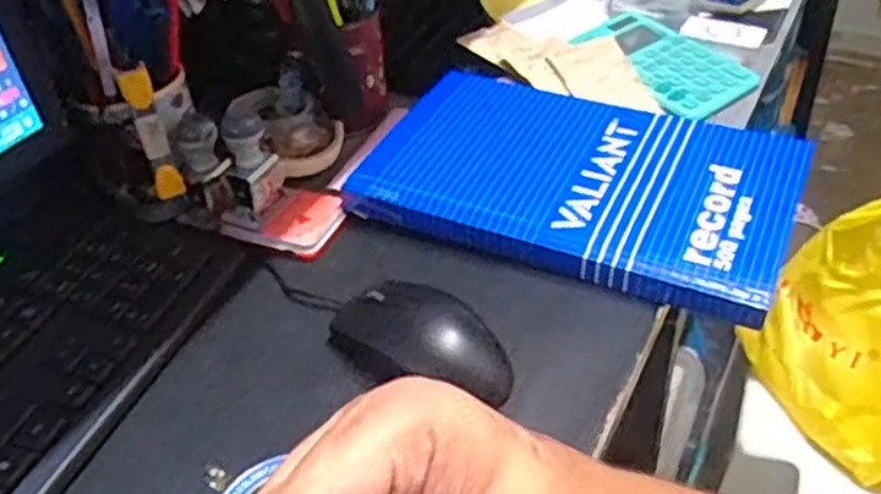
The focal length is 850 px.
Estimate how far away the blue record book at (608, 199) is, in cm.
59.7
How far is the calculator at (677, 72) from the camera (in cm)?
73.9
